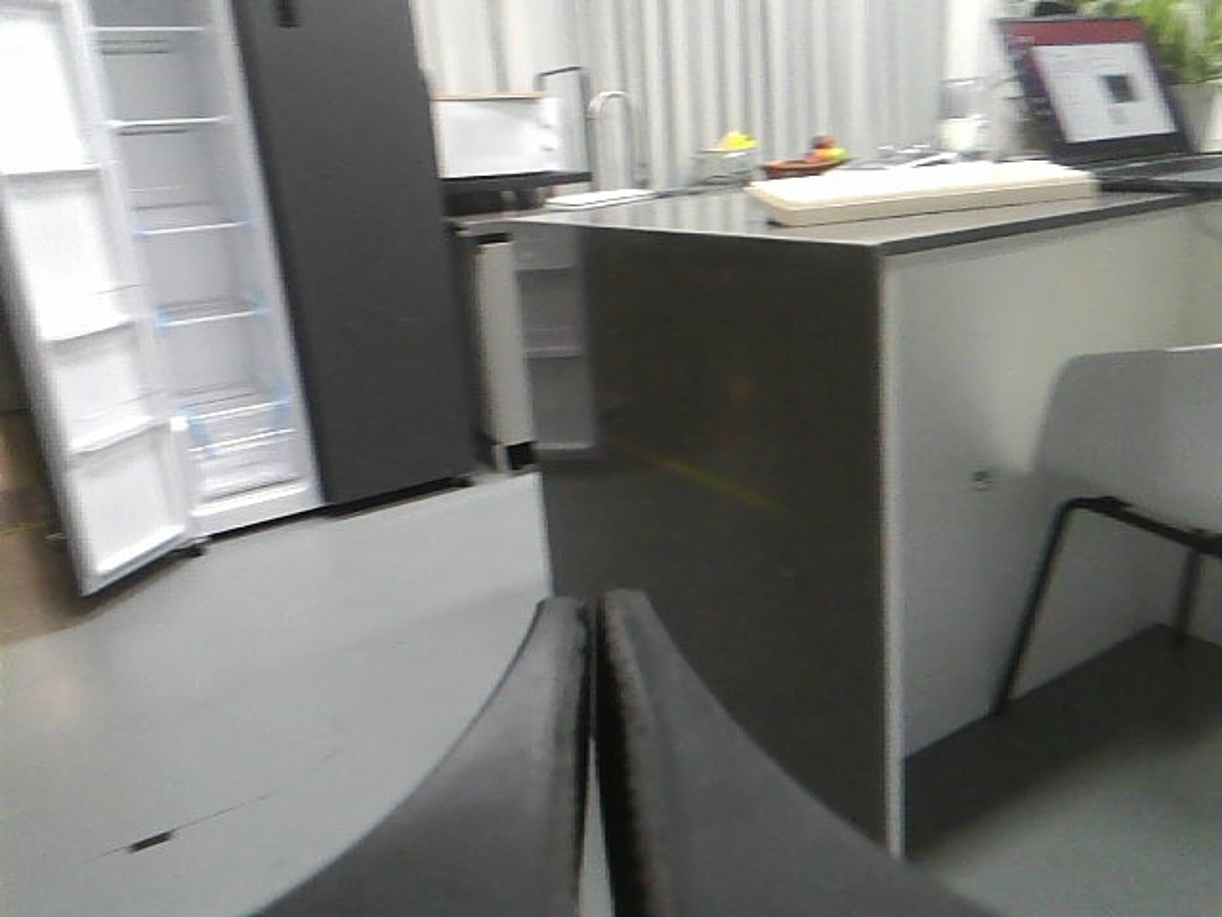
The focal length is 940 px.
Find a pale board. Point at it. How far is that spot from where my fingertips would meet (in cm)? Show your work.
Where the fingertips would meet: at (591, 653), depth ≈ 12.0 cm
Pale board: at (917, 188), depth ≈ 111.9 cm
Ahead = object depth - fingertip depth = 111.9 - 12.0 = 99.9 cm
Right of the fingertips ≈ 38.6 cm
Down from the fingertips ≈ -30.0 cm
Total distance = √(ahead² + right² + down²) = √(99.9² + 38.6² + (-30.0)²) = 111.2 cm
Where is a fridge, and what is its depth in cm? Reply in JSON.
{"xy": [354, 251], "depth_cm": 272.8}
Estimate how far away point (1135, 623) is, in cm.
192.4
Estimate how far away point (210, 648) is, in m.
2.156
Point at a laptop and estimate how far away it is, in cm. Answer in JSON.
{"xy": [1089, 86], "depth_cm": 142.6}
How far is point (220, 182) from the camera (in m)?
2.929
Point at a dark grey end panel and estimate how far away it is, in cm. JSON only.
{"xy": [726, 480], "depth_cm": 120.6}
